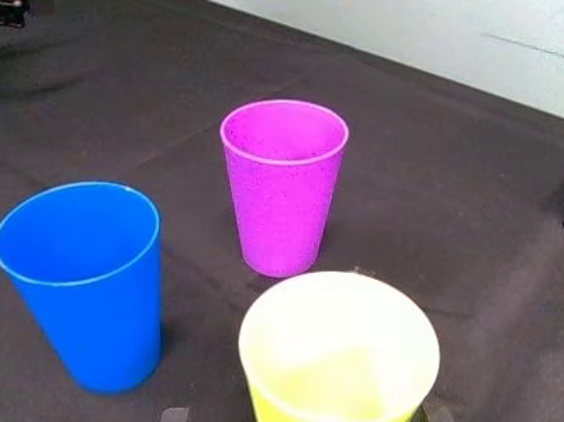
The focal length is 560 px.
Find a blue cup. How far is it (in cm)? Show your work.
Pixel: (78, 248)
Edge pixels: (46, 189), (159, 360)
Span in the image = √((159 − 46)² + (360 − 189)²) = 205 px
Actual span ≈ 9.1 cm
Depth = focal length × actual span ÷ span in the image = 560 × 9.1 ÷ 205 = 24.9 cm
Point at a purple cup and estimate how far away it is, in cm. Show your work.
Pixel: (284, 144)
Edge pixels: (231, 188), (334, 188)
Span in the image = 334 − 231 = 103 px
Actual span ≈ 5.2 cm
Depth = focal length × actual span ÷ span in the image = 560 × 5.2 ÷ 103 = 28.3 cm
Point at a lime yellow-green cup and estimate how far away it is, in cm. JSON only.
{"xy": [338, 348], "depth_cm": 21.1}
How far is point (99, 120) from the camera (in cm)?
44.4
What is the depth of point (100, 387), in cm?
25.2
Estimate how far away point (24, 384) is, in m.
0.259
